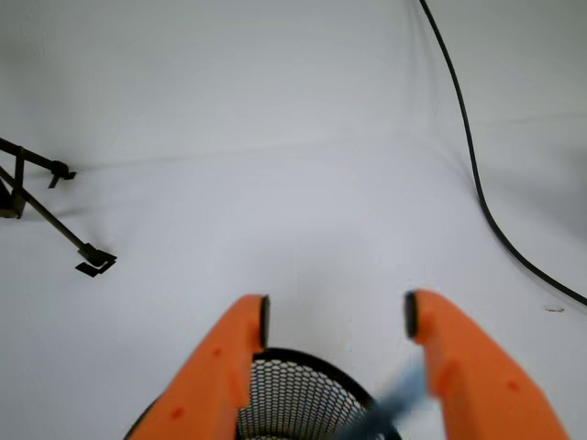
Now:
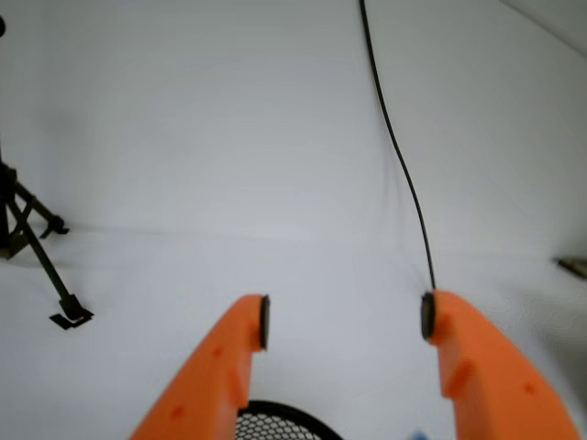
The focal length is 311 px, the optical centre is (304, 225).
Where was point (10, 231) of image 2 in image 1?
[10, 191]
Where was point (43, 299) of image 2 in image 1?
[64, 250]
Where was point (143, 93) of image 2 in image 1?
out of view
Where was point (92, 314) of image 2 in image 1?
[115, 257]
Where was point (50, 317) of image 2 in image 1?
[76, 267]
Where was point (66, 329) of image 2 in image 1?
[93, 276]
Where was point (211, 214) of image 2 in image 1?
[214, 131]
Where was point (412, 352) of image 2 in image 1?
[449, 248]
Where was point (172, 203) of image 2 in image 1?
[169, 126]
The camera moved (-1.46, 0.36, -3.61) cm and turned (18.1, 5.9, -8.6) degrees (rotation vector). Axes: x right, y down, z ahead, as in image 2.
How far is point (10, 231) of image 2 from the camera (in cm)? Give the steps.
Match in image 1: (10, 191)
Lens distortion: small
With the camera's turn undone = (10, 191) rotated by (-18.1, -5.9, 8.6) degrees = (-53, 240)
Disparity in x = -53 - 10 = -63 px
Pixels from centre = -53 - 304 = -357 px
Depth = (focal length * move right - pixels from centre * move ahead) / disparity = (311 * (-1.46) - (-357) * (-3.61)) / (-63) = (-454.06 - 1288.77) / (-63) = -1742.83 / (-63) = 27.7 cm
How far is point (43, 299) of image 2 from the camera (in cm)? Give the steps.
Match in image 1: (64, 250)
Lens distortion: small
With the camera's turn undone = (64, 250) rotated by (-18.1, -5.9, 8.6) degrees = (-19, 316)
Disparity in x = -19 - 43 = -62 px
Pixels from centre = -19 - 304 = -323 px
Depth = (focal length * move right - pixels from centre * move ahead) / disparity = (311 * (-1.46) - (-323) * (-3.61)) / (-62) = (-454.06 - 1166.03) / (-62) = -1620.09 / (-62) = 26.1 cm
